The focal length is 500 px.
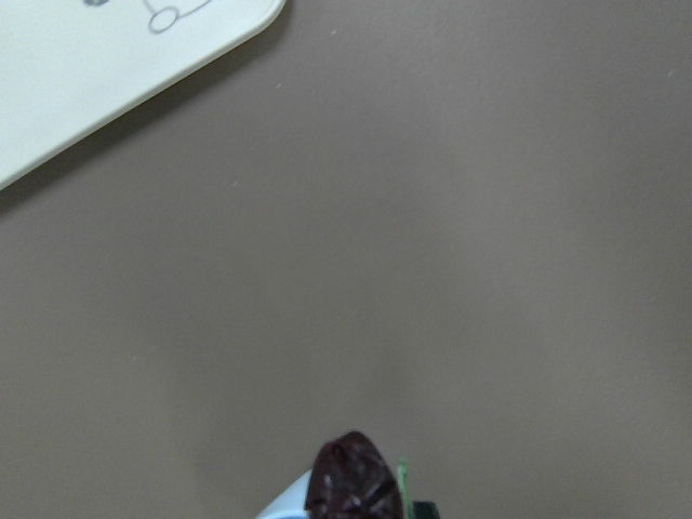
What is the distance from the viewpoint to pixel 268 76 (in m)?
0.281

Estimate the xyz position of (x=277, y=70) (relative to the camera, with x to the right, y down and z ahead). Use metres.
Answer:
(-0.039, -0.105, 0.280)

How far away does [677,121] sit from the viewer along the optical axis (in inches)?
9.75

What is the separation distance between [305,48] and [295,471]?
0.765 feet

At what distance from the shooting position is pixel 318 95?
10.87 inches

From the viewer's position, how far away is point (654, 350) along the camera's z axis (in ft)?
0.807

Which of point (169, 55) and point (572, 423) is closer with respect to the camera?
point (572, 423)

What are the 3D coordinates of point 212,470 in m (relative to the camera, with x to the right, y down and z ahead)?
(-0.075, 0.119, 0.279)

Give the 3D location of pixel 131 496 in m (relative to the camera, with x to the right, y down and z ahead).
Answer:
(-0.124, 0.137, 0.286)

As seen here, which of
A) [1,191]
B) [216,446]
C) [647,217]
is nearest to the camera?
[647,217]

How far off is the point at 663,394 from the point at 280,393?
194mm

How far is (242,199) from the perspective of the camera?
281 mm

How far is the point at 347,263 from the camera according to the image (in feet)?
0.889

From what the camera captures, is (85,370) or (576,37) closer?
(576,37)

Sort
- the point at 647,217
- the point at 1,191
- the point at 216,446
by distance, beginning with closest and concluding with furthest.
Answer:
the point at 647,217 < the point at 216,446 < the point at 1,191

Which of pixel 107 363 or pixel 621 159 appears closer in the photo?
pixel 621 159

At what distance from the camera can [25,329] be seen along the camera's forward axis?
299mm

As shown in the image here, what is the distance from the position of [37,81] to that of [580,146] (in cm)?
31.4

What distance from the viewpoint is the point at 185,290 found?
11.21 inches

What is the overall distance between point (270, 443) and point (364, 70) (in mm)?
210

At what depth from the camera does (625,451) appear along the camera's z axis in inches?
9.72

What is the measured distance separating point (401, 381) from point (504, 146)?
134 millimetres

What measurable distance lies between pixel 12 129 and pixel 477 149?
0.904 ft
